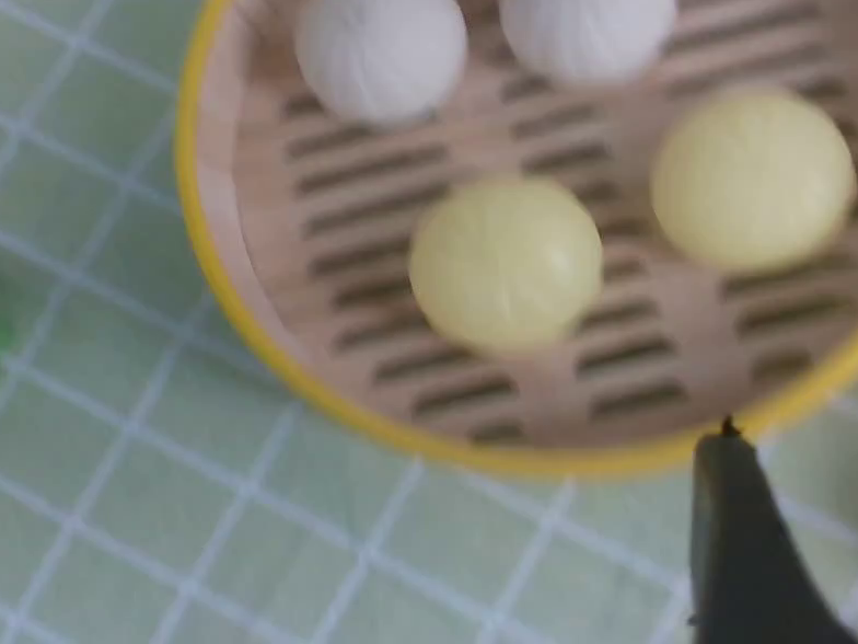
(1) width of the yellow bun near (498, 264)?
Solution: 5.8 centimeters
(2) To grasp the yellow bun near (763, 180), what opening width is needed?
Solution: 5.7 centimeters
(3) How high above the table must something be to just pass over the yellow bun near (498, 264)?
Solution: 5.3 centimeters
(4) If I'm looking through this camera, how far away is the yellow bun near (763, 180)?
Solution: 27.9 centimeters
